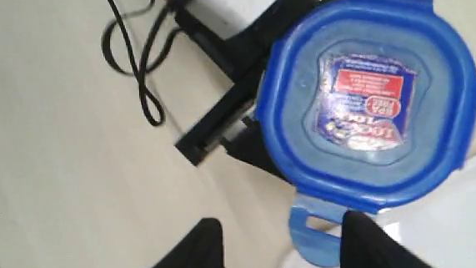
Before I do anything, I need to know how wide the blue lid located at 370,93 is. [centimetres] 8.9
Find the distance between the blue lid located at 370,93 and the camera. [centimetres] 16.9
